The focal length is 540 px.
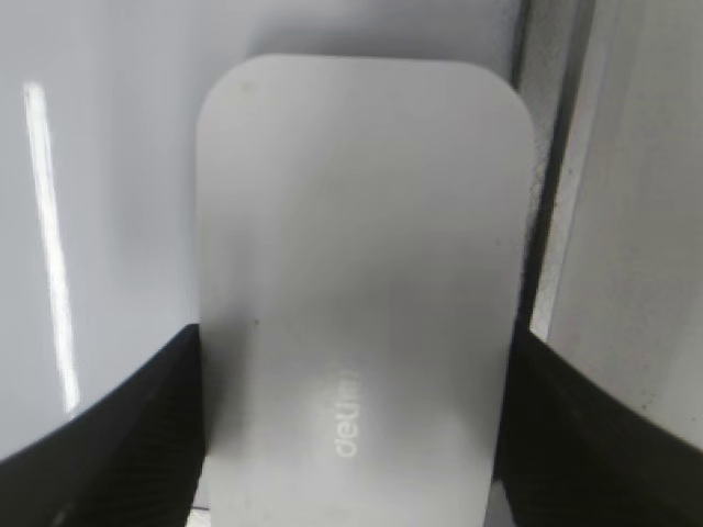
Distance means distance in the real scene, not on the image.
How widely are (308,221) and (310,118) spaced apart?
0.019 m

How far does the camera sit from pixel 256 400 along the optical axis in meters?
0.107

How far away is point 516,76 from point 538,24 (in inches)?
0.44

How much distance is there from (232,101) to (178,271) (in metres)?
0.064

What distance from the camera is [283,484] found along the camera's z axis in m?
0.109

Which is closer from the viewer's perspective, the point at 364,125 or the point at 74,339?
the point at 364,125

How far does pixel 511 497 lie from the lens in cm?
10.4

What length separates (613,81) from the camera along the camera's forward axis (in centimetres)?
12.8

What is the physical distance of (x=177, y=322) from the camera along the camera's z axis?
0.151 meters

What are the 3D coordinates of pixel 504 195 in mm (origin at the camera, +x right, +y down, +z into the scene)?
(28, -9, 100)

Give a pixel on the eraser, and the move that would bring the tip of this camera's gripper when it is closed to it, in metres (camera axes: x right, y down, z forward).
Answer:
[363, 220], offset (0.003, -0.030, -0.022)

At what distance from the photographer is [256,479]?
4.30 inches

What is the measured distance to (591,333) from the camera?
148 mm

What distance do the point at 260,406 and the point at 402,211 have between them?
0.048 metres

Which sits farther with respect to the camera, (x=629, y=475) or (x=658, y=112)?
(x=658, y=112)

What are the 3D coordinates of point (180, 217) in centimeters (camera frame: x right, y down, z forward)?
(-4.5, -0.7, 14.1)

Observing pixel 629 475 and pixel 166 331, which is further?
pixel 166 331

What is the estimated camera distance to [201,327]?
10.5 cm
